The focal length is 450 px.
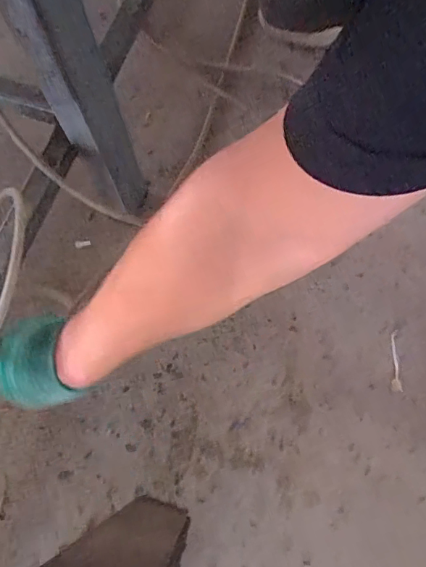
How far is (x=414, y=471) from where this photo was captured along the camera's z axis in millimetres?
524

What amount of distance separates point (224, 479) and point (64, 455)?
0.638 feet

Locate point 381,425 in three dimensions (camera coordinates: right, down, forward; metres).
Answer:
(0.205, 0.173, 0.547)

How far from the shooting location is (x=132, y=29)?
1.902ft

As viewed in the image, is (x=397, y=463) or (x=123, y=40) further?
(x=123, y=40)

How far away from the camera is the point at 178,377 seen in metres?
0.566

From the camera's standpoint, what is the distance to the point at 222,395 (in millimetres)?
554

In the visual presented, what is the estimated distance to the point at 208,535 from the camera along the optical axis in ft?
1.681

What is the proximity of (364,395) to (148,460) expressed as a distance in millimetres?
275

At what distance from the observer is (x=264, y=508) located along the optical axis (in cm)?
52.2

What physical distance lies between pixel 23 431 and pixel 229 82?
572mm

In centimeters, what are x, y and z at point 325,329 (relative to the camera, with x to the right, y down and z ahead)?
(14.0, 5.7, 56.1)

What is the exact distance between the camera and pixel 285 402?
55.4 centimetres

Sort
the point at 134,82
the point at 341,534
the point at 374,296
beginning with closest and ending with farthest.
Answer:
the point at 341,534, the point at 374,296, the point at 134,82

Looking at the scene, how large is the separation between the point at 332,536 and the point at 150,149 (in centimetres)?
57.6

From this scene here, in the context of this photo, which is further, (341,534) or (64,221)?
(64,221)

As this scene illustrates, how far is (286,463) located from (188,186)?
393 mm

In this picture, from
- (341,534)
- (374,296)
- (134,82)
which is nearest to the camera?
(341,534)

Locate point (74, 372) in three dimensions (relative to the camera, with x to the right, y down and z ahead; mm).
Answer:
(-127, 82, 414)

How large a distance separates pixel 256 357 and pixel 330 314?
0.106 m

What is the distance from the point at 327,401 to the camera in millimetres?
555

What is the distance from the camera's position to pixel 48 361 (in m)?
0.444
